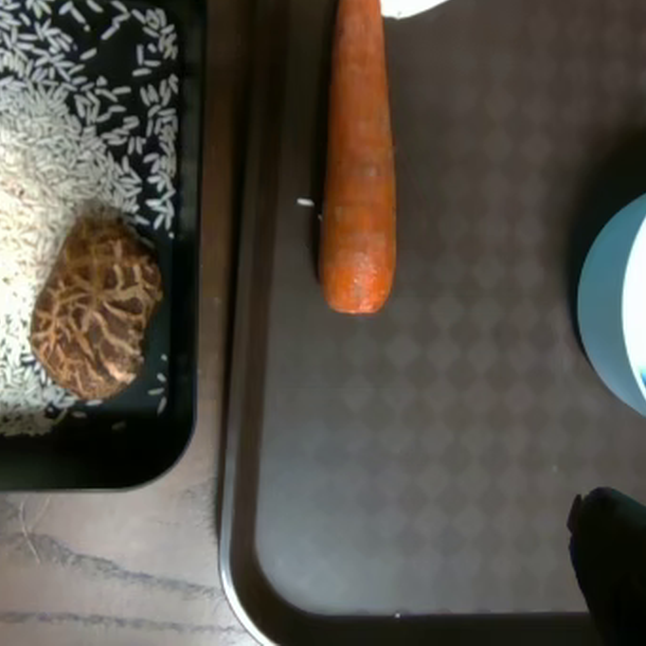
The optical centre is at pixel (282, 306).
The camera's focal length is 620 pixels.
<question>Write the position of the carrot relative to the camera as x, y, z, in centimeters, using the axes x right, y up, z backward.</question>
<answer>(2.8, 4.7, -22.4)</answer>
